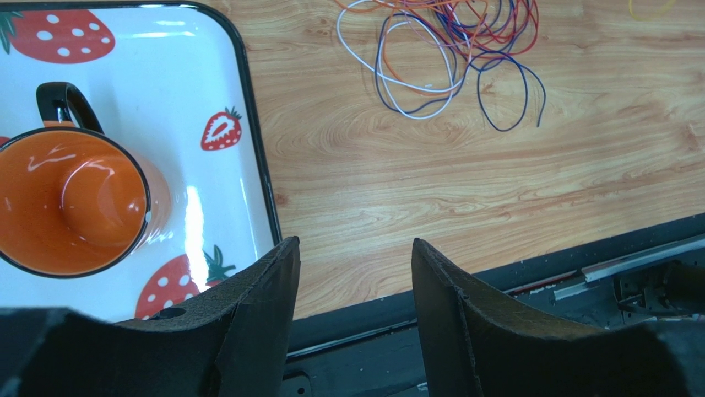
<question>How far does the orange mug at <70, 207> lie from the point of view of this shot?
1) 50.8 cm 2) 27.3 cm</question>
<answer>2)</answer>
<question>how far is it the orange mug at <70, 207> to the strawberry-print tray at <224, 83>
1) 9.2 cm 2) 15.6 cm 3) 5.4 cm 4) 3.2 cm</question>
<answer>2)</answer>
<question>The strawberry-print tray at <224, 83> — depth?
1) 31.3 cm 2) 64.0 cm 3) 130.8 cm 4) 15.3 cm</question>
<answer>1)</answer>
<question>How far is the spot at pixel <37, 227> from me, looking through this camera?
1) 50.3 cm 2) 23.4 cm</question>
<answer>2)</answer>
